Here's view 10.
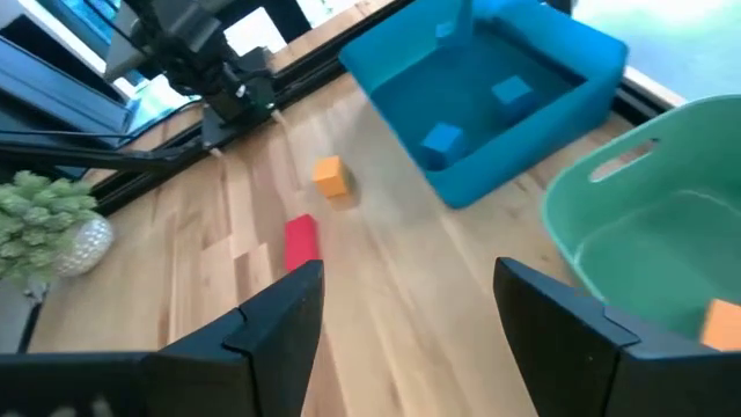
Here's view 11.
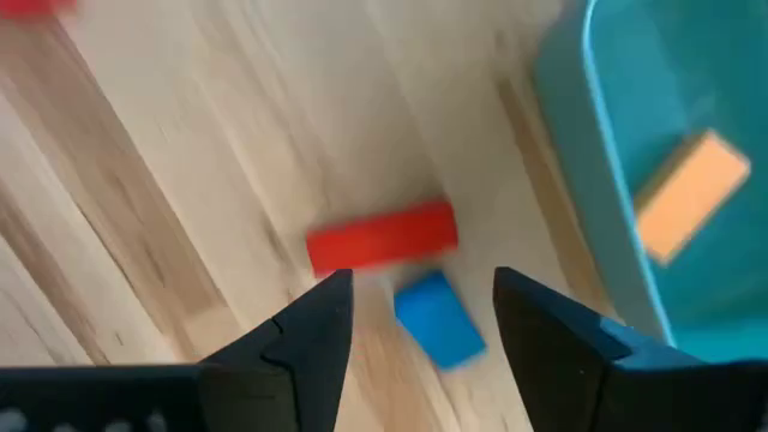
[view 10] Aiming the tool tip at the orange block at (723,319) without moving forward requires 18.7 cm right and 7.7 cm down.
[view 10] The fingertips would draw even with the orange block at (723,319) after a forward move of 8.2 cm.
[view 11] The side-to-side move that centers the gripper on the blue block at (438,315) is 1.4 cm right.
